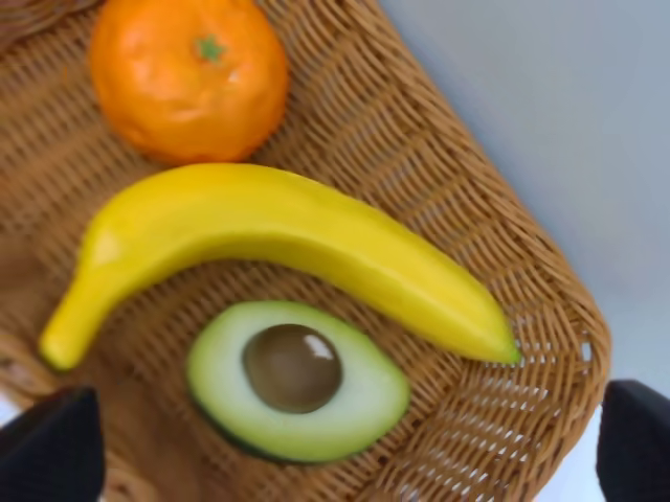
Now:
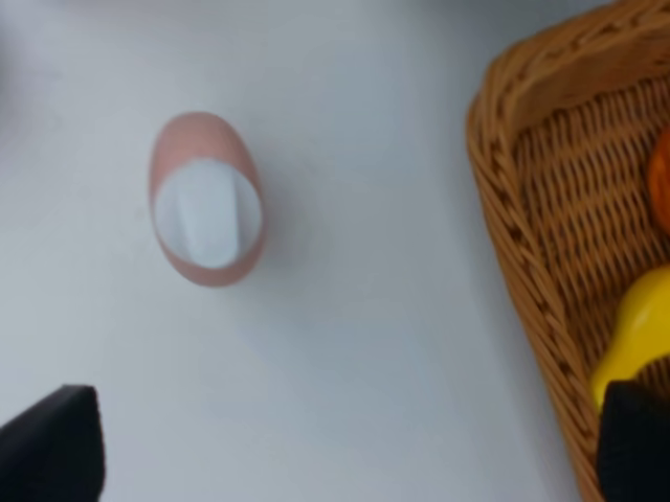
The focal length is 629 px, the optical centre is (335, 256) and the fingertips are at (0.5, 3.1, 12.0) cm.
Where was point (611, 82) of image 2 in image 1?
[36, 20]
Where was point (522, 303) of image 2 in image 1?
out of view
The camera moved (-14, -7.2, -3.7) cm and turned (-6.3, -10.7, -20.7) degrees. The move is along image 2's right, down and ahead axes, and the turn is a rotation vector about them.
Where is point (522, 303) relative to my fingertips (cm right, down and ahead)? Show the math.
In image 1: out of view, so can't triangulate
Depth by eye ≈ 23.8 cm
Right of the camera = (x − centre x) × depth ÷ focal length = (522 − 335) × 23.8 ÷ 629 = 7.1 cm
Down from the camera = (y − centre y) × depth ÷ focal length = (303 − 256) × 23.8 ÷ 629 = 1.8 cm
Offset = (right, down, depth) − fingertips = (7.1, 1.8, 23.8) − (0.5, 3.1, 12.0) = (6.6, -1.3, 11.8) cm
Between the fingers? no
